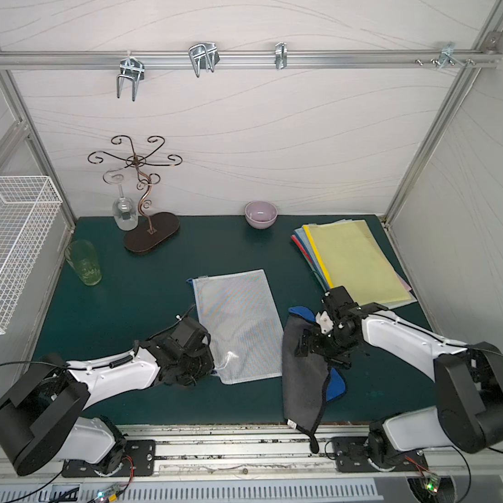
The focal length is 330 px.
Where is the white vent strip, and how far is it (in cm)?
(342, 489), 71.6 cm
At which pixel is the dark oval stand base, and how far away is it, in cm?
(153, 232), 118.5 cm
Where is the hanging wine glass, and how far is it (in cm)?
(123, 216), 98.1 cm
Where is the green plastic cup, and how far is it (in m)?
(86, 266), 1.013 m
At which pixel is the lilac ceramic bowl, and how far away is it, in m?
(259, 215), 1.214 m
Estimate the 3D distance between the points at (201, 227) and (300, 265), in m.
0.378
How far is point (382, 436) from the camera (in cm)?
66.4
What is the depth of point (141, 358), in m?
0.599
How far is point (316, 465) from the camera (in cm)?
74.2
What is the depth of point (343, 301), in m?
0.749
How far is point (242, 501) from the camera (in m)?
0.702
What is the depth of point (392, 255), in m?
1.138
